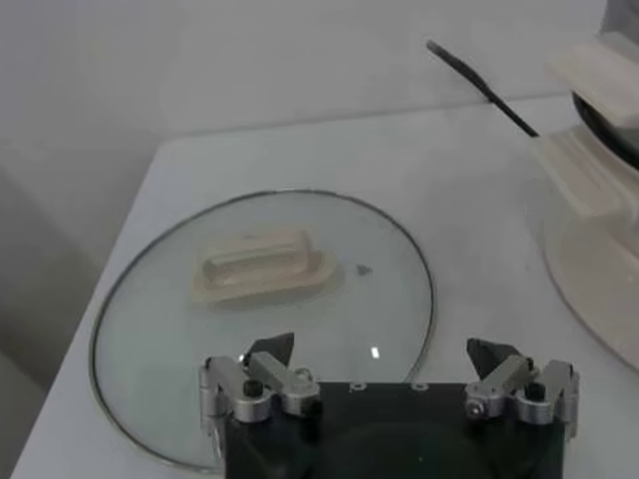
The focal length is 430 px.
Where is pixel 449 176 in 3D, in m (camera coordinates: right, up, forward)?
(0.143, 0.069, 0.461)

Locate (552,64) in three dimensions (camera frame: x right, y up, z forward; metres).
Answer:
(0.123, 0.093, 0.215)

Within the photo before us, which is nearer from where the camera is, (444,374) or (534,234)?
(444,374)

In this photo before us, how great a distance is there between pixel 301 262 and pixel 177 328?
113 mm

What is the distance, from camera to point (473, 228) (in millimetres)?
398

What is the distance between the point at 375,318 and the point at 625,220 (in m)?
0.184

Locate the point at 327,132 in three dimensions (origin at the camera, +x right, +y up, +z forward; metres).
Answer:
(0.011, 0.138, 0.553)

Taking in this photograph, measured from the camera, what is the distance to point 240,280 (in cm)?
33.4

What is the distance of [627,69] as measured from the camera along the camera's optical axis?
0.193 metres

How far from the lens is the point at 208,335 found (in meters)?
0.342

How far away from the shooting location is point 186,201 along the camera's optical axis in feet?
1.572

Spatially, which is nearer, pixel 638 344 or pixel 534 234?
pixel 638 344

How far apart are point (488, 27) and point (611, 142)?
34.3cm

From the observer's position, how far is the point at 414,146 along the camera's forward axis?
509 mm

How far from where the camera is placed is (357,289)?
35.8 centimetres

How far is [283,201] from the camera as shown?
1.479 ft

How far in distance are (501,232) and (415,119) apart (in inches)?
9.12

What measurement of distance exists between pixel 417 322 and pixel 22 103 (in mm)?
535

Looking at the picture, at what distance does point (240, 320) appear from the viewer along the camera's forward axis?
1.141 feet

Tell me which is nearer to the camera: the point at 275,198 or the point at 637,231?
the point at 637,231

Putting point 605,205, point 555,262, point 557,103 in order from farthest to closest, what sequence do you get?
point 557,103, point 555,262, point 605,205

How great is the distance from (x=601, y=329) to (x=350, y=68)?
407 millimetres

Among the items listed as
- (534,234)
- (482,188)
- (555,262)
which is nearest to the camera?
(555,262)
